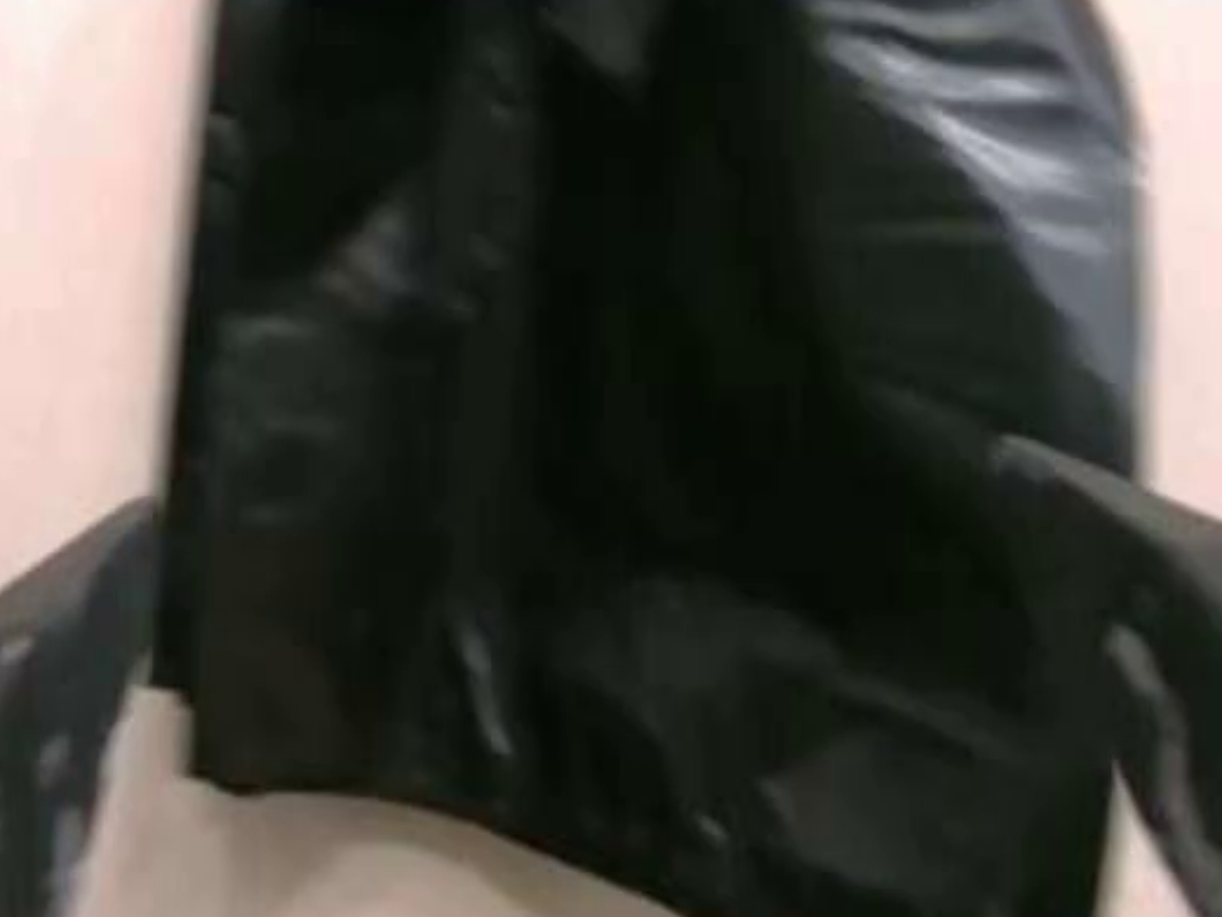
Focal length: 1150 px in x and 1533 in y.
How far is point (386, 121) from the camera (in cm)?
38.5
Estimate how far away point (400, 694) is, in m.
0.421
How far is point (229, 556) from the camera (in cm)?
41.4
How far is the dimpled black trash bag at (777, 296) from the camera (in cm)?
36.2
